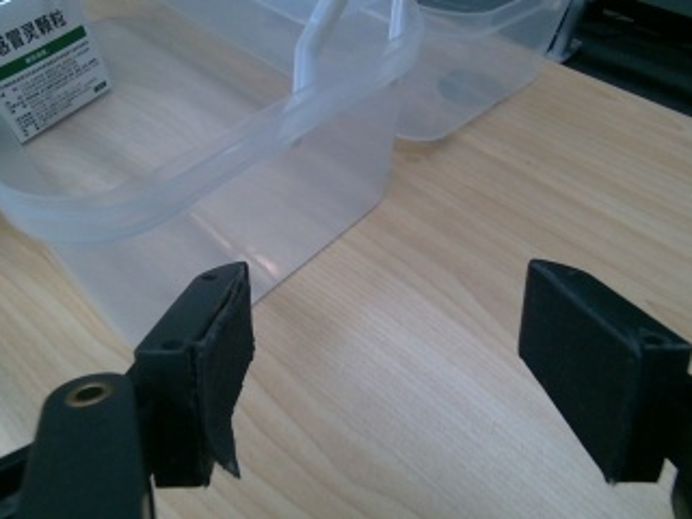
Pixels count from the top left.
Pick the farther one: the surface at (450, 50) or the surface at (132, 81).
The surface at (132, 81).
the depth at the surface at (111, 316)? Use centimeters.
Around 21.7 centimetres.
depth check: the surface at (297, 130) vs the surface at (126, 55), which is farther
The surface at (126, 55) is farther.
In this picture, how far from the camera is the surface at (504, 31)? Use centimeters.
Somewhere near 29.6 centimetres.
